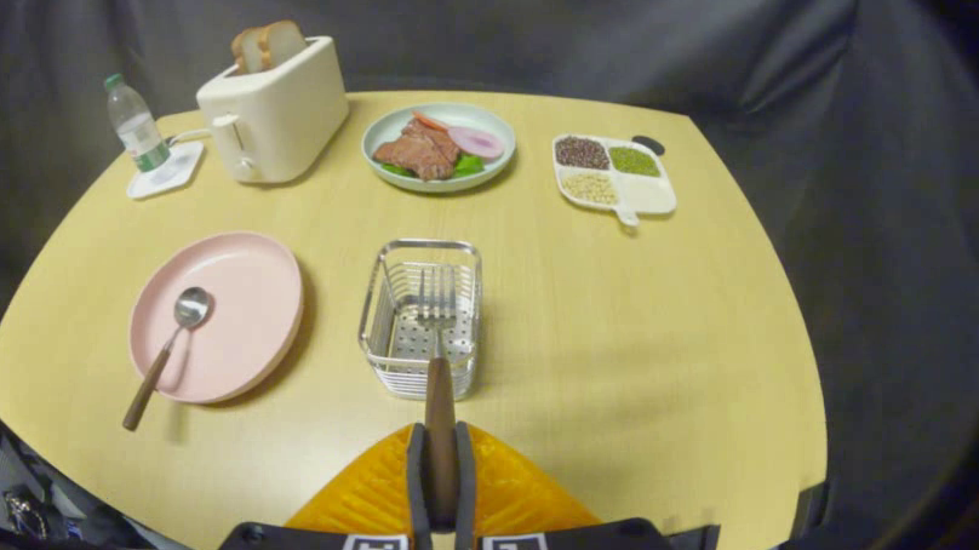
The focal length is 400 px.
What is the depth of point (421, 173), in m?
0.450
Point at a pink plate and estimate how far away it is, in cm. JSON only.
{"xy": [239, 264], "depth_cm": 41.0}
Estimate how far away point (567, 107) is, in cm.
65.1
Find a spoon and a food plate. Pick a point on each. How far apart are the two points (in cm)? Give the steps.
Spoon: pixel (190, 309), depth ≈ 36.1 cm
Food plate: pixel (465, 115), depth ≈ 57.6 cm
Difference across the image ≈ 44.7 cm
Depth difference = 57.6 − 36.1 = 21.5 cm
Total distance = √(difference across the image² + depth difference²) = √(44.7² + 21.5²) = 49.6 cm
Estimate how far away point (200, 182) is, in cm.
53.3
